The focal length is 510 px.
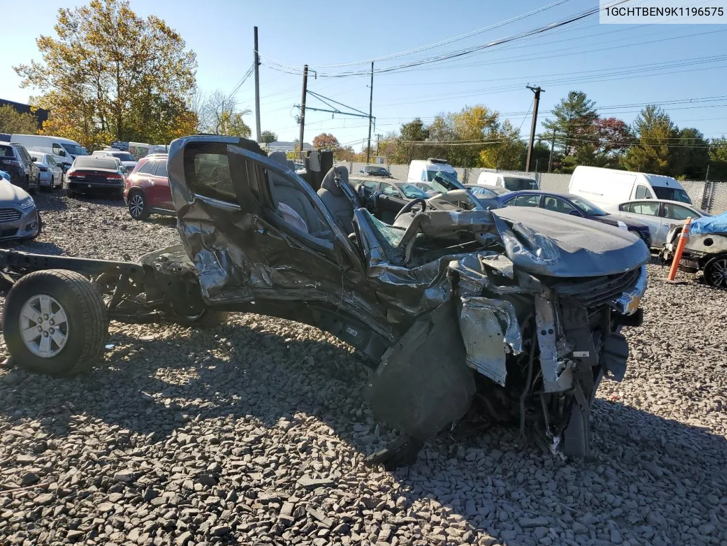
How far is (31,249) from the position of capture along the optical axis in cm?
897

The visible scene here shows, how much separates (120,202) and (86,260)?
48.9 ft

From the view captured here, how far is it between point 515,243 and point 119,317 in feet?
12.1

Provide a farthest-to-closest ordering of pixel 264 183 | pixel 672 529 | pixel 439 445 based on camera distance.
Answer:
pixel 264 183, pixel 439 445, pixel 672 529

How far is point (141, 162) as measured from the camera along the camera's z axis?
14170 mm

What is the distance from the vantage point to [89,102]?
3424 cm

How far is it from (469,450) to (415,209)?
200cm

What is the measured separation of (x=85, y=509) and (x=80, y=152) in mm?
30329

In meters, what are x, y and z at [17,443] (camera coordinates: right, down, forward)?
(-2.13, 1.05, 3.13)

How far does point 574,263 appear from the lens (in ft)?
9.76

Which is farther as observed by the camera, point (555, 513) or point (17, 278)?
point (17, 278)

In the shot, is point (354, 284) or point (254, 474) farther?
point (354, 284)

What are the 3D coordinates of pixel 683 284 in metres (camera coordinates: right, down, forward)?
(6.24, 0.23, 9.91)

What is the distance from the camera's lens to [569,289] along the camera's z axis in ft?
9.92

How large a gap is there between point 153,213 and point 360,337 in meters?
11.8

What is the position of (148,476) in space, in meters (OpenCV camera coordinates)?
(-1.23, 1.16, 2.90)

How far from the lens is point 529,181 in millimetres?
21395

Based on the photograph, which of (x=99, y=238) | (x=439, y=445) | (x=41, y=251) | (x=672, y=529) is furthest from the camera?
(x=99, y=238)

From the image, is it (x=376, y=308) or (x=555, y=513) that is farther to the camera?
(x=376, y=308)

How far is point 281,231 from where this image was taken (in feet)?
13.7

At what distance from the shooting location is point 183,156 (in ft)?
14.3

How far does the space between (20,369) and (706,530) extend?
16.1 ft

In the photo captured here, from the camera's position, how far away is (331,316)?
3.99m
